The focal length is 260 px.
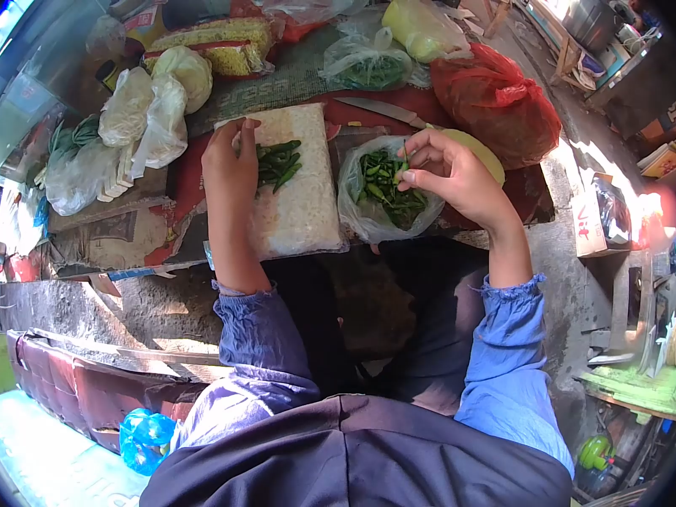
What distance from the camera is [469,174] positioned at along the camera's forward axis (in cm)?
23.1

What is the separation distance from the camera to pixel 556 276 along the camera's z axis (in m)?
0.990

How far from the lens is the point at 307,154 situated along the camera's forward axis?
1.111ft

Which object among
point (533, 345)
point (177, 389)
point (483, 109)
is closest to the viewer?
point (533, 345)

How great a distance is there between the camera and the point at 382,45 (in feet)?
1.133

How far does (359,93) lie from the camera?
38.3 cm

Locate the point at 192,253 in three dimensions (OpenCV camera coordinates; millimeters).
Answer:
(-220, 0, 350)

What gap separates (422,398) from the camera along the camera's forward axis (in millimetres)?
357

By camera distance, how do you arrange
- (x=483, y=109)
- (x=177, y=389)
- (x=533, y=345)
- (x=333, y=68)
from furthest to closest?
(x=177, y=389) → (x=333, y=68) → (x=483, y=109) → (x=533, y=345)

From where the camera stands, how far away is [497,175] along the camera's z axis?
0.331 meters

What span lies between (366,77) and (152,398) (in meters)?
0.929

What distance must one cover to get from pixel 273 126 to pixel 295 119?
3.4cm

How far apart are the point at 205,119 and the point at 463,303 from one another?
510mm

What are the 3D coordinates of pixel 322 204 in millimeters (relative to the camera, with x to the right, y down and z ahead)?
(-19, -63, 333)

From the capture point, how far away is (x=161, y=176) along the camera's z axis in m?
0.328

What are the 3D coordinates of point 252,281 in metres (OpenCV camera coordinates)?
(-0.099, 0.033, 0.291)

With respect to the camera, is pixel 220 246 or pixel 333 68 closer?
pixel 220 246

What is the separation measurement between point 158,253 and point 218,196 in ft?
0.621

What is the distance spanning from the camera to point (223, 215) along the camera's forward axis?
26.5 cm

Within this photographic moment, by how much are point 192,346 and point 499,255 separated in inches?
45.93

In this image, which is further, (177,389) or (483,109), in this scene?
(177,389)

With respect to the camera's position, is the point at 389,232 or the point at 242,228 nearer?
the point at 242,228

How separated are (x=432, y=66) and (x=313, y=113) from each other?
0.837ft
